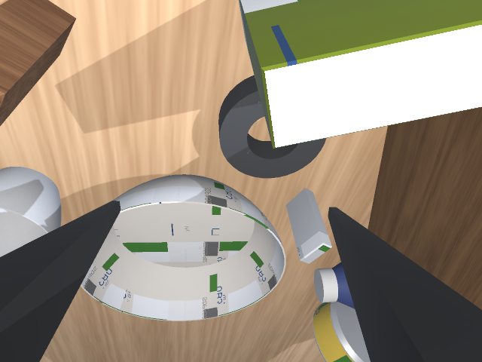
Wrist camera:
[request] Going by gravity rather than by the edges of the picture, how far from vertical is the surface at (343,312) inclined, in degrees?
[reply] 0 degrees
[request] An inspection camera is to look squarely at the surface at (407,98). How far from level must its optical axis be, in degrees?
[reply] 90 degrees
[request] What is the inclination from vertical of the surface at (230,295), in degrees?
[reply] 18 degrees
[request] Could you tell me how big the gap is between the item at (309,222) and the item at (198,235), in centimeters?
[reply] 0.9 cm
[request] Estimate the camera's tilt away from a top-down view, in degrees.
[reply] 43 degrees
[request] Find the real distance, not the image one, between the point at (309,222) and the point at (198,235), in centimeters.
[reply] 9.1 cm
